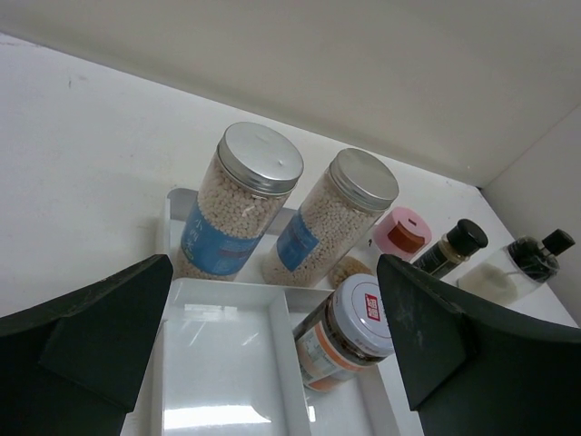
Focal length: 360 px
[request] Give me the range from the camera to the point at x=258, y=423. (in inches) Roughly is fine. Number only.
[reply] 10
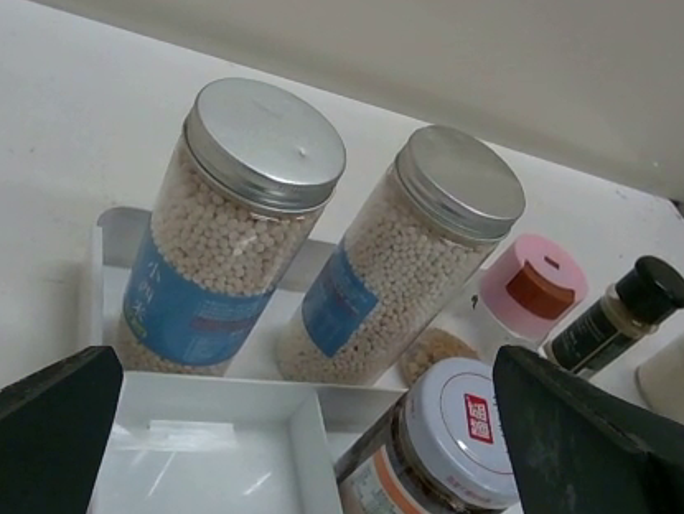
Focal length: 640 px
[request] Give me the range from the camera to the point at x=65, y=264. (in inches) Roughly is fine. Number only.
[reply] 13
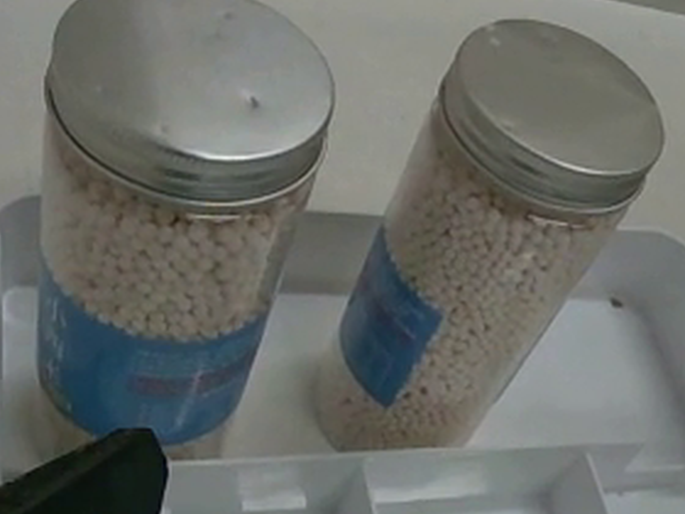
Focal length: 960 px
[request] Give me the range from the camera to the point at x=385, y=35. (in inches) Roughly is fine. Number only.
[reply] 20
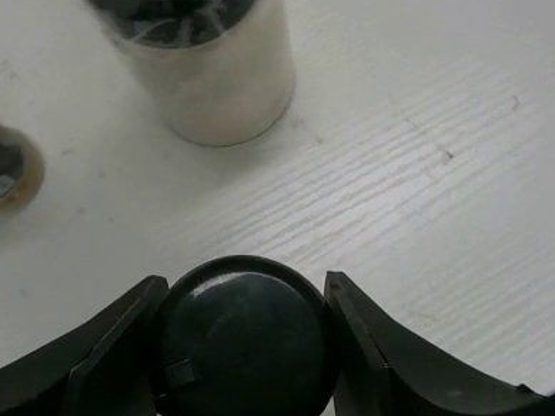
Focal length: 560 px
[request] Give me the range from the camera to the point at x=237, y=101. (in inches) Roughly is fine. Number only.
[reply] 8
